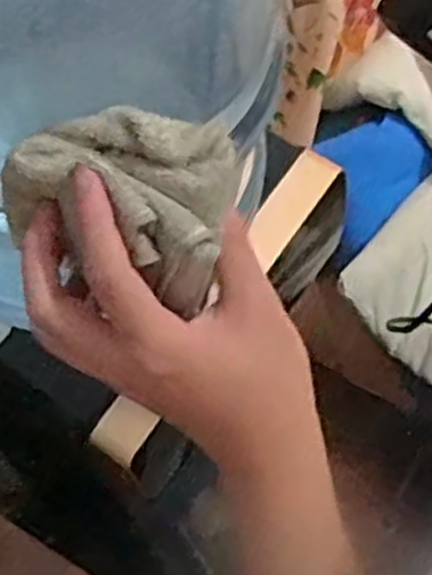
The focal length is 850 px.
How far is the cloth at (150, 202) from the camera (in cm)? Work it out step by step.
Opposite edges: (3, 166), (224, 226)
True size ≈ 9.8 cm
Size in the image = sqrt((224 - 3)^2 + (226 - 166)^2) = 229 px
Depth = focal length * true size / size in the image = 850 * 9.8 / 229 = 36.4 cm
